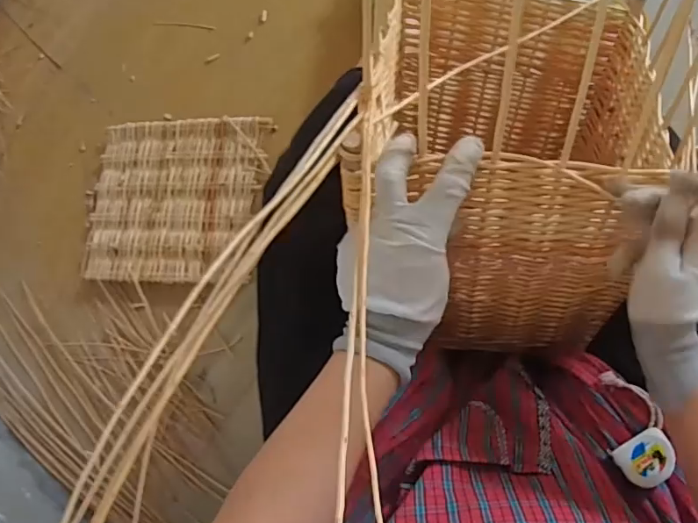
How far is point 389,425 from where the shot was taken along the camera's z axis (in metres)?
0.467

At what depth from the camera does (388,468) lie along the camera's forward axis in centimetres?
44.7

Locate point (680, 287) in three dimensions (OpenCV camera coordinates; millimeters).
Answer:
(231, 15, 328)

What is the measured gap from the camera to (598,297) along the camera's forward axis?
0.527 metres

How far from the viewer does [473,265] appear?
1.712ft

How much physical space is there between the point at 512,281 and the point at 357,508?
271mm

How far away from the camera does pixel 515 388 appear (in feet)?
1.631

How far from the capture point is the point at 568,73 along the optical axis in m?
0.627

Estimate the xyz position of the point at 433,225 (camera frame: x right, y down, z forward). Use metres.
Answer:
(0.061, -0.026, 0.389)

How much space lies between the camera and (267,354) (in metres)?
0.520

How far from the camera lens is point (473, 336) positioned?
2.071ft

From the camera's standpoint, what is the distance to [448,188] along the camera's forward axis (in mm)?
385

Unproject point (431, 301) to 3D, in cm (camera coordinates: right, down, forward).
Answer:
(6.1, 3.0, 39.9)
